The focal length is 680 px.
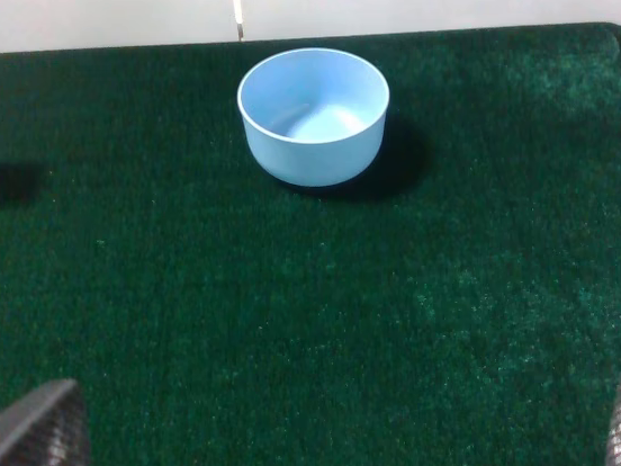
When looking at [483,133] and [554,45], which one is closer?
[483,133]

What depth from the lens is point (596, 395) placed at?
1.348 ft

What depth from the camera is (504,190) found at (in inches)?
20.73

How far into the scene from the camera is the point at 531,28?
2.207ft

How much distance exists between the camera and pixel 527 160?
54.9 cm

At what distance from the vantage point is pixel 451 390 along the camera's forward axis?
0.415 m

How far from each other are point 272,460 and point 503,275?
0.666ft

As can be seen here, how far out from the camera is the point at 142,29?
0.663 m

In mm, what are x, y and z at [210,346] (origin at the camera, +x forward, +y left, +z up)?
(438, 63, -72)

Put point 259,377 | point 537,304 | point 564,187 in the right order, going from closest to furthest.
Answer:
point 259,377
point 537,304
point 564,187

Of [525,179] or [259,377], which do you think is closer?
[259,377]

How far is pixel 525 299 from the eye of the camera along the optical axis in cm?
45.9

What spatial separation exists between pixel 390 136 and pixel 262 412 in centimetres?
26.5

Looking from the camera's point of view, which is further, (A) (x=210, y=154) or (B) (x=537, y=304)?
(A) (x=210, y=154)

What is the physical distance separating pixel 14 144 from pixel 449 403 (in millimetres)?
399

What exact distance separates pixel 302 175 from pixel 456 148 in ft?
0.451

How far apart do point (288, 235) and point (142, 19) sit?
291 mm

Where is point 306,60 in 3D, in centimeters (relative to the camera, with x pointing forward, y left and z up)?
(55.7, 0.3, 13.9)

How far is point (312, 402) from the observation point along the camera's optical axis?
0.411m

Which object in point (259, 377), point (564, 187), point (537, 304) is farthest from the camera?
point (564, 187)

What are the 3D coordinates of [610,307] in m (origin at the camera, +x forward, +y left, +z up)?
(0.454, -0.200, -0.050)

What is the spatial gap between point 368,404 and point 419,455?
0.137 feet

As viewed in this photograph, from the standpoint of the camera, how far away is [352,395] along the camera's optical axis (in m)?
0.413
